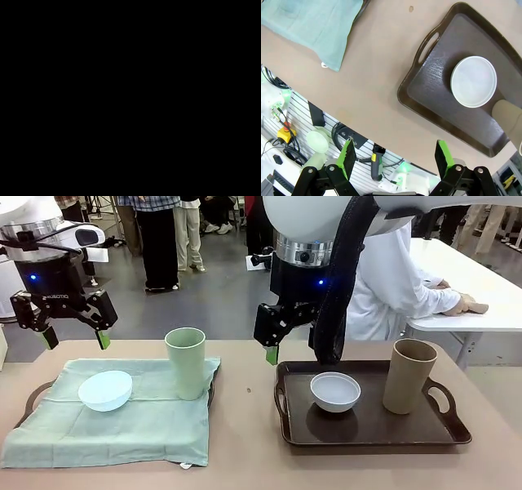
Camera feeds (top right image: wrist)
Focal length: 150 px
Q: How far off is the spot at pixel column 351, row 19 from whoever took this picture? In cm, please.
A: 28.4 centimeters.
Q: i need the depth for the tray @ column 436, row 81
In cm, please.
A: 34.4 centimeters.
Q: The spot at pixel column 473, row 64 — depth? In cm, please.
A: 29.0 centimeters.
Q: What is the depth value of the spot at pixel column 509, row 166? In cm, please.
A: 136.2 centimeters.
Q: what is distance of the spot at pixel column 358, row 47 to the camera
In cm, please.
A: 33.3 centimeters.
